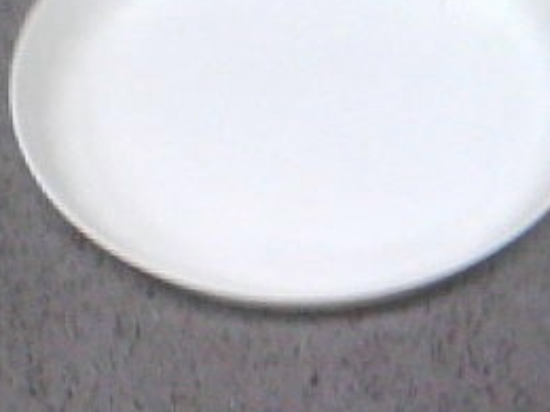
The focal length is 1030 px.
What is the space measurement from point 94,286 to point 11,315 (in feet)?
0.081

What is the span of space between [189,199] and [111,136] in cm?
3.7

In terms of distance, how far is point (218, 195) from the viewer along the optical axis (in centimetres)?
31.9

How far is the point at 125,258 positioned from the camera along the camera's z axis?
28.7 centimetres

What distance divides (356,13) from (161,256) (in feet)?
0.400

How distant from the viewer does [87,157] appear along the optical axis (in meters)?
0.326

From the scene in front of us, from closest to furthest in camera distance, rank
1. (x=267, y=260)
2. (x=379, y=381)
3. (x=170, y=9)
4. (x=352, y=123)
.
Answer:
(x=379, y=381)
(x=267, y=260)
(x=352, y=123)
(x=170, y=9)

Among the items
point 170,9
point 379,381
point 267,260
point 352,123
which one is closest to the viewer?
point 379,381

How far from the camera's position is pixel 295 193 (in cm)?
31.9

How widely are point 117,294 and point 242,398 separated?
0.166ft

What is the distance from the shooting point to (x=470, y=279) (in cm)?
29.8

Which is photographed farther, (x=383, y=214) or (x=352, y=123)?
(x=352, y=123)

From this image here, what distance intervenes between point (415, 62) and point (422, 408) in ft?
0.419

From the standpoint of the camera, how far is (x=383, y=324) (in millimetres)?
290

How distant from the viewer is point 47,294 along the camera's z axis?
30.1 centimetres

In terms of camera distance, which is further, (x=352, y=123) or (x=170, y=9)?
(x=170, y=9)

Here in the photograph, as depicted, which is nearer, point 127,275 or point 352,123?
point 127,275

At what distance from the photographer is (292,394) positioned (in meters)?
0.278

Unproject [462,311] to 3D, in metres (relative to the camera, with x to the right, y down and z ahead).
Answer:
(0.053, 0.030, 0.291)

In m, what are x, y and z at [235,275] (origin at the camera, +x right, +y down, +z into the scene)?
(-0.011, 0.020, 0.298)

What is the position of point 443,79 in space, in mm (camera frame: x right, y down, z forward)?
(55, -42, 345)

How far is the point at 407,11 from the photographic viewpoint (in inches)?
14.33

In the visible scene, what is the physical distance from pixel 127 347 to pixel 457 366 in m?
0.091
